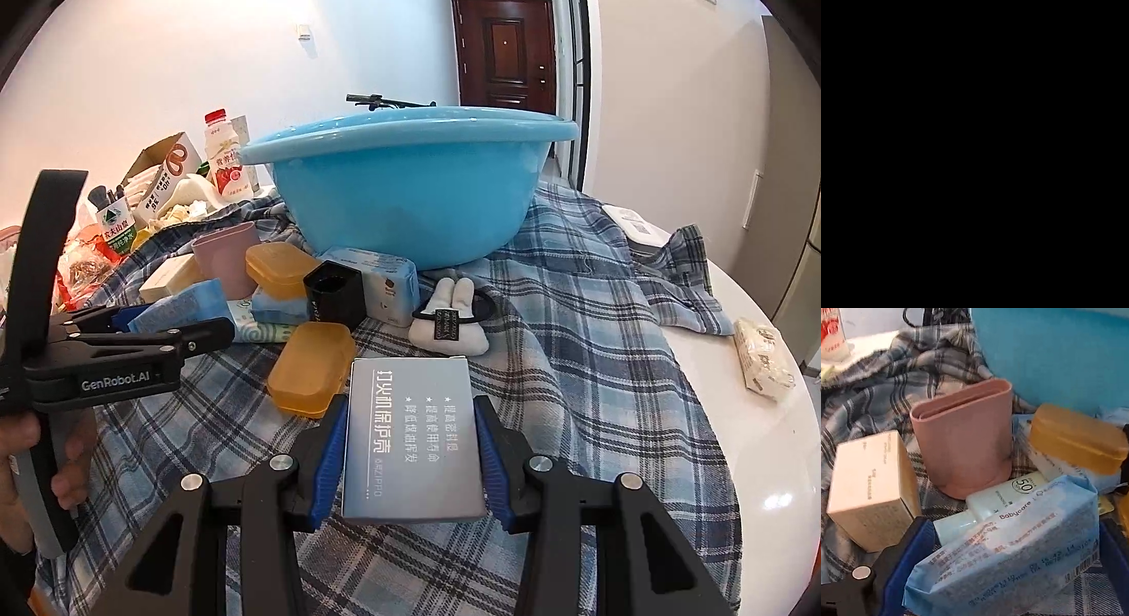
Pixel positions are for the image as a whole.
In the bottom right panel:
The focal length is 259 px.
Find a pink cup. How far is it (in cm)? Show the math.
Position in the image: (967, 435)
Edge pixels: (922, 457), (1011, 427)
Size in the image = √((1011 - 922)² + (457 - 427)²) = 94 px
True size ≈ 5.8 cm
Distance = focal length · true size / size in the image = 259 · 5.8 / 94 = 16.0 cm
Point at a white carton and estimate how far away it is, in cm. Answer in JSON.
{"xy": [872, 487], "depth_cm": 11.3}
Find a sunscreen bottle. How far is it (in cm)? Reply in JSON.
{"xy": [997, 499], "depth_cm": 14.6}
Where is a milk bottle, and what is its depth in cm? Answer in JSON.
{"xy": [822, 310], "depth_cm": 25.9}
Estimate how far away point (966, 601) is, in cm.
8.0
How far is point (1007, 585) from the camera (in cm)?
8.5
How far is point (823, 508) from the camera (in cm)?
12.2
